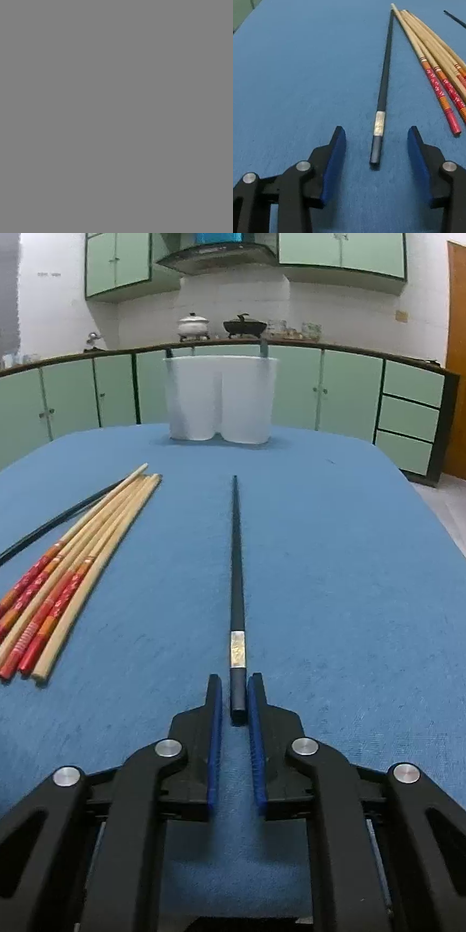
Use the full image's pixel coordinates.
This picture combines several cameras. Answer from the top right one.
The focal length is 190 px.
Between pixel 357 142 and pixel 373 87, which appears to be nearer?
pixel 357 142

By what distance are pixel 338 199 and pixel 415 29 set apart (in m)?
0.211

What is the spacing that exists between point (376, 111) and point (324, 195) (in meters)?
0.088

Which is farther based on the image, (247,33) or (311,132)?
(247,33)

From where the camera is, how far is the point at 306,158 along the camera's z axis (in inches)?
4.97

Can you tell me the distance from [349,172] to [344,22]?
20.8cm

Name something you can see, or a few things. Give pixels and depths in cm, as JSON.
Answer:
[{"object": "blue table", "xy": [285, 70], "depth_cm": 18.5}]

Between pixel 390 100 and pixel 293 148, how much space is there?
0.085 metres

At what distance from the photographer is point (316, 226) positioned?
0.321ft

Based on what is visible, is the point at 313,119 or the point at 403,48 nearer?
the point at 313,119

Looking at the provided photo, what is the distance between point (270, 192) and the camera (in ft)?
0.237

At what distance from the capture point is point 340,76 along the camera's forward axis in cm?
17.2

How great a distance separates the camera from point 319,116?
14.6 cm

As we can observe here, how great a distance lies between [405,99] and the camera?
0.489 ft

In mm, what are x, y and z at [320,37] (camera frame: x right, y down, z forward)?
(-39, -99, 220)

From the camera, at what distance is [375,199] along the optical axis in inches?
4.16

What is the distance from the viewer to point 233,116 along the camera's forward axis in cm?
15.3

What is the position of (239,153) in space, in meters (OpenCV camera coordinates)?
(-0.090, 0.033, 0.130)
